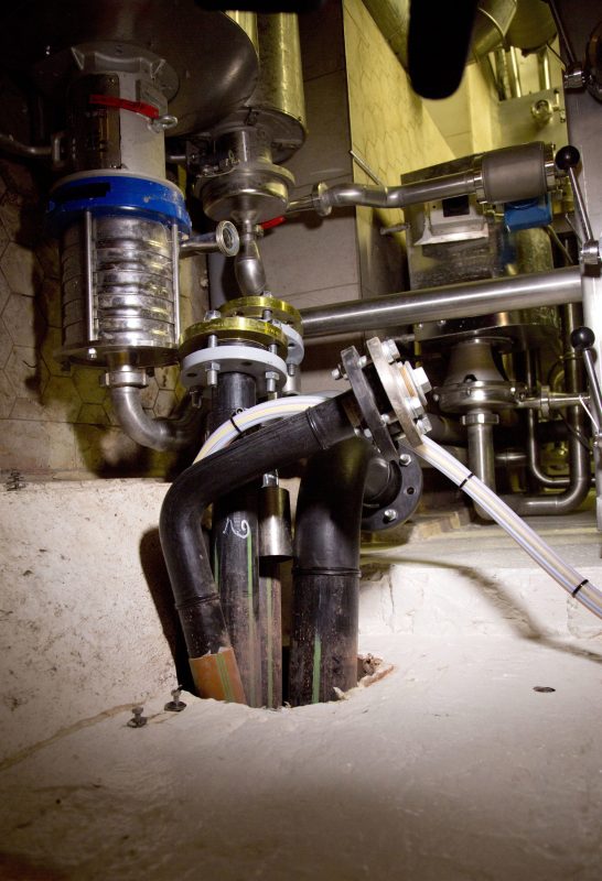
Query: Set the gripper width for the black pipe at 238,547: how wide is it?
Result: Roughly 0.07 metres.
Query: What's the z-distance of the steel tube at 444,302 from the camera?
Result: Roughly 1.99 metres.
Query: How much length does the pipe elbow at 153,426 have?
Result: Roughly 0.19 metres.
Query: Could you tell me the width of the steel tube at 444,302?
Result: Roughly 0.07 metres.
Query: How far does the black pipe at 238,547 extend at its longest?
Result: Roughly 0.61 metres.
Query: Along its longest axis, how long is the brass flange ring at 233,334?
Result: Roughly 0.19 metres.
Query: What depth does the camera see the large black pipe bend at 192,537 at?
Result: Roughly 1.42 metres.
